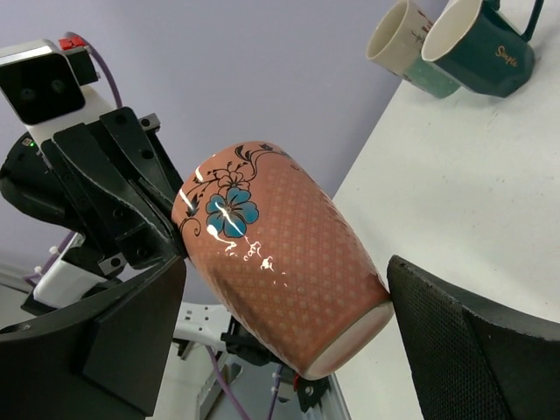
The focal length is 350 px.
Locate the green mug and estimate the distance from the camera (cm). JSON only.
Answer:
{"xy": [481, 48], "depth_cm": 37.4}

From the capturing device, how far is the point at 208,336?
1.732 ft

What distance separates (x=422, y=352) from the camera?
0.358ft

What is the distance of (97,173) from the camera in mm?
203

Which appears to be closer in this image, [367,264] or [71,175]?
[367,264]

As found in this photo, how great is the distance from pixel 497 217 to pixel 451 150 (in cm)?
14.3

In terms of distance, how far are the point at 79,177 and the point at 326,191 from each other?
0.64m

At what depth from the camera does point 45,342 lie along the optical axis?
65mm

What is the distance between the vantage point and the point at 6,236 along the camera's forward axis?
0.72 m

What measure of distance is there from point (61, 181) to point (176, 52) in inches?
20.70

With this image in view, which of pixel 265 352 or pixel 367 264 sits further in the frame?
pixel 265 352

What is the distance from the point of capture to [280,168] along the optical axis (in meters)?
0.17

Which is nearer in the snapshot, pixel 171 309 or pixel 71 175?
pixel 171 309

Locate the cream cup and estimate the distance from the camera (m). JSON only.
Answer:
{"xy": [402, 36], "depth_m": 0.466}

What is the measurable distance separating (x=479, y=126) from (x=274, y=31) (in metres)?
0.42

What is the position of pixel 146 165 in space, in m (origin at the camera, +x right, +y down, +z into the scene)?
(-0.085, -0.030, 0.209)

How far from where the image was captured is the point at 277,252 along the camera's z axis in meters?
0.14

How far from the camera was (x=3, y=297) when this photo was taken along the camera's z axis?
3.023ft

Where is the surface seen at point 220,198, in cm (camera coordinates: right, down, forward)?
(-3.0, -0.8, 15.8)
